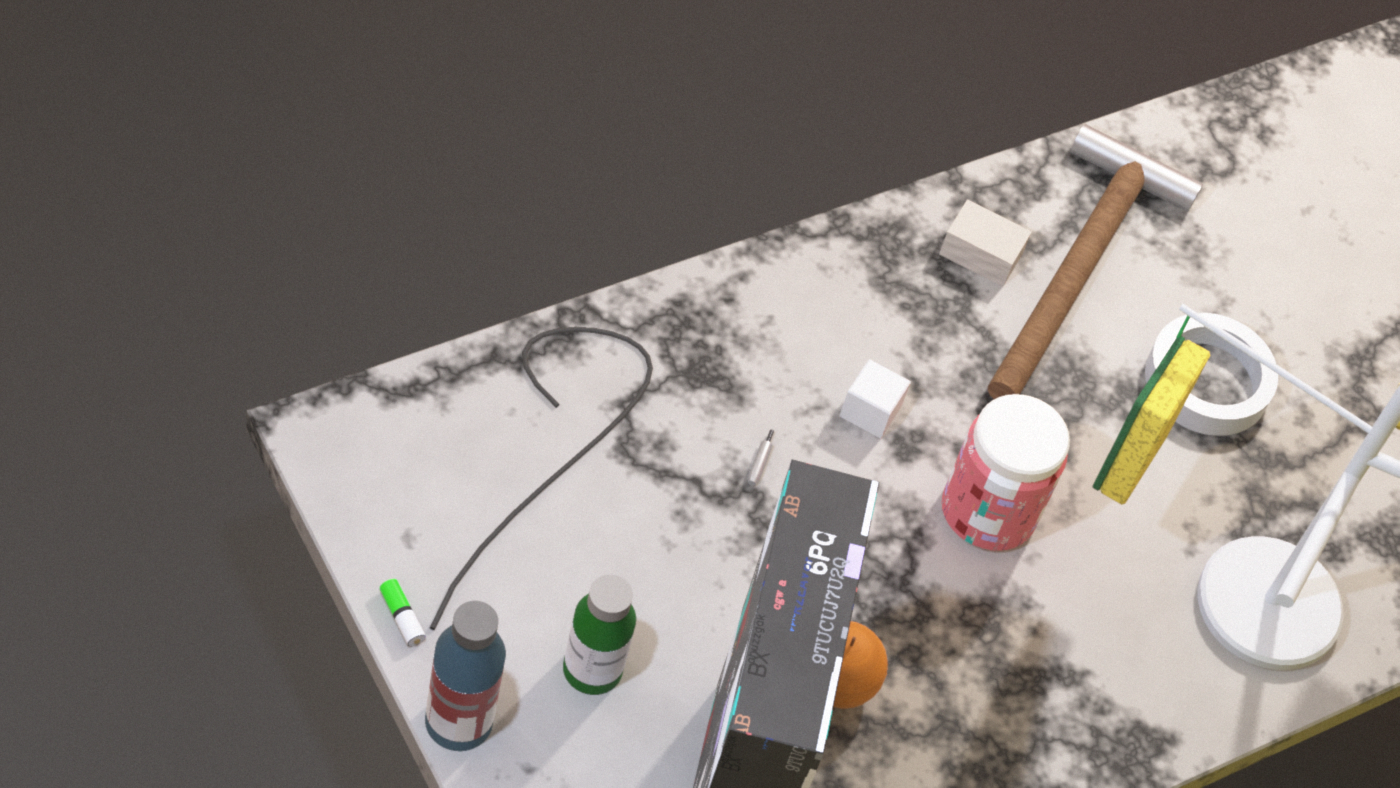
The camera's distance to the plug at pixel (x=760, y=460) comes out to 2.08 m.
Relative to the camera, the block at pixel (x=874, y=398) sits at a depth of 2.10 m.
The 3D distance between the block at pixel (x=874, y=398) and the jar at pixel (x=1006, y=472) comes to 0.15 m.
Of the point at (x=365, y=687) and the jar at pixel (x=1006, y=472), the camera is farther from the point at (x=365, y=687).
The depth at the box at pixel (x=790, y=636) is 1.66 m.
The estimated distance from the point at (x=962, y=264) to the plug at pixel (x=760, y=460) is 0.27 m.
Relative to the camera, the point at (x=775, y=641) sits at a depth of 1.65 m.
